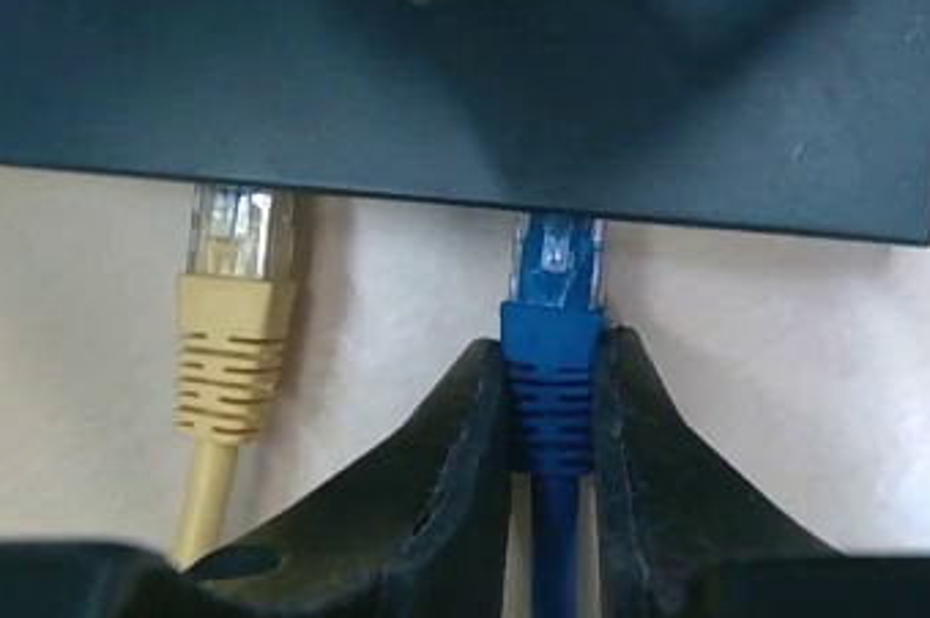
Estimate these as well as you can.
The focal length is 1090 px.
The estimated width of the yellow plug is 13 mm.
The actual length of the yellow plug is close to 45 mm.
